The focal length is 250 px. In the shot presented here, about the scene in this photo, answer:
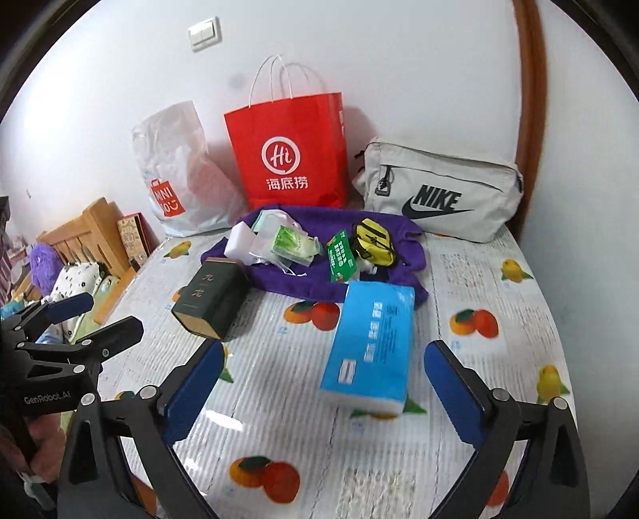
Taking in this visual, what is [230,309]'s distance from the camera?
1.156 ft

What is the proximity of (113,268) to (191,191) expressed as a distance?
79.8 cm

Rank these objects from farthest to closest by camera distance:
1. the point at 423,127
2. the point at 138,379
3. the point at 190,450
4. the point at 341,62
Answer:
1. the point at 423,127
2. the point at 341,62
3. the point at 138,379
4. the point at 190,450

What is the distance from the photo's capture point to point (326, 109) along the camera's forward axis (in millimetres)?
382

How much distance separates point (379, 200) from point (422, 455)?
445mm

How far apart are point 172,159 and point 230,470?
0.554 metres

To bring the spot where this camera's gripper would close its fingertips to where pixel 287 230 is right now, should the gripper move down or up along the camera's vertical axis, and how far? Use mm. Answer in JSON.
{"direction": "up", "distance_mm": 109}

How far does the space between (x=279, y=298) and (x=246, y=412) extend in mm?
189

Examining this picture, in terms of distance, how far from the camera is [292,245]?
417mm

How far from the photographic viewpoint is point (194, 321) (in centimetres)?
31.1

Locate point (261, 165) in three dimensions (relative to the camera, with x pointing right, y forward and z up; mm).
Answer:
(-136, 483, 229)

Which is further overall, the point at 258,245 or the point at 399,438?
the point at 258,245

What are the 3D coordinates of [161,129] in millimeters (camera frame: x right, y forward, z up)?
(-331, 353, 288)

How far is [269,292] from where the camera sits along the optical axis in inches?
15.84

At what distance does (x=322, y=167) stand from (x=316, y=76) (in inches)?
9.50

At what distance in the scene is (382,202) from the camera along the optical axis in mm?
476

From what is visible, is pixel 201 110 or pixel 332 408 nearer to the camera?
pixel 332 408

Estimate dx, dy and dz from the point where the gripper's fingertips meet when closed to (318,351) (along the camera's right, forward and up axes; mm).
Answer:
(-9, 187, -71)

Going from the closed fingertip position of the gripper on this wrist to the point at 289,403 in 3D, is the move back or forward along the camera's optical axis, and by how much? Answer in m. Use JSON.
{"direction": "forward", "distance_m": 0.134}

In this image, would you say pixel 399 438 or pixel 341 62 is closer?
pixel 399 438

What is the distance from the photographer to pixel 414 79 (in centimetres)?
40.5

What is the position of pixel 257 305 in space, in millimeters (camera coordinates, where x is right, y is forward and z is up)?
(-108, 383, -54)

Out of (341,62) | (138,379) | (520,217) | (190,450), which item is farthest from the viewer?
(520,217)

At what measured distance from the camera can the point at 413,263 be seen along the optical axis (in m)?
0.363

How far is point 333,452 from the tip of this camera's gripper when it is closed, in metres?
0.181

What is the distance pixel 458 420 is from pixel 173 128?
0.581m

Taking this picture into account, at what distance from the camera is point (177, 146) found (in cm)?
39.6
